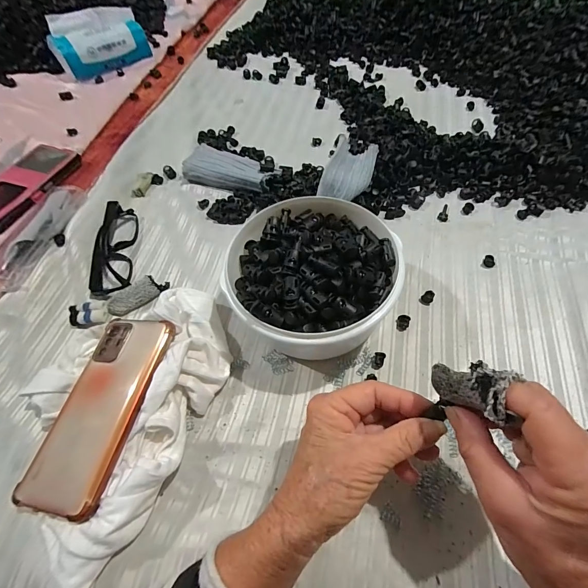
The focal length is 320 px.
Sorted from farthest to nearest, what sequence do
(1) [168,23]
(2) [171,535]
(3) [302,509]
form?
1. (1) [168,23]
2. (2) [171,535]
3. (3) [302,509]

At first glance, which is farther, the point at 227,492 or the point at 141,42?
the point at 141,42

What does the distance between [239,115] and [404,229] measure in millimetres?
360

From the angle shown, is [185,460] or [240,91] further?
[240,91]

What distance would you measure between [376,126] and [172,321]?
402 mm

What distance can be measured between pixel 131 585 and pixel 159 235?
0.35 metres

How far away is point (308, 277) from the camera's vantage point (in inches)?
10.52

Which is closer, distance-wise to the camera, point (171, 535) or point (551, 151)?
point (171, 535)

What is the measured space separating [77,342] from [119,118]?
43.8 cm

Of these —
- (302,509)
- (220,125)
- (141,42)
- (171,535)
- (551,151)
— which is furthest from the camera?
(141,42)

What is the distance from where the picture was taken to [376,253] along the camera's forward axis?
29.4cm

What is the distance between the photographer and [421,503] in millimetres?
242

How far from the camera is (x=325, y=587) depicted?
0.21 metres

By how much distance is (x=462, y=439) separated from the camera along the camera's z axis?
7.05 inches

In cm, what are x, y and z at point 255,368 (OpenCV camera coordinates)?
(-3.6, 7.4, 31.7)

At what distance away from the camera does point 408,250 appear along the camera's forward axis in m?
0.38

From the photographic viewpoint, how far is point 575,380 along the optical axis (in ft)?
0.92

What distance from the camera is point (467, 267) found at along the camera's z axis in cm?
36.1

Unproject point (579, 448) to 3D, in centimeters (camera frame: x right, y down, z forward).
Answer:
(13.4, 7.2, 13.6)

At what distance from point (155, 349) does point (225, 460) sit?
0.12 m

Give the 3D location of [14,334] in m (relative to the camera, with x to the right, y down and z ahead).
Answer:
(-0.287, 0.044, 0.358)

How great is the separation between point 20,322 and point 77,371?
106 mm

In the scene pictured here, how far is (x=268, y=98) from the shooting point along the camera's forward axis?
596 millimetres
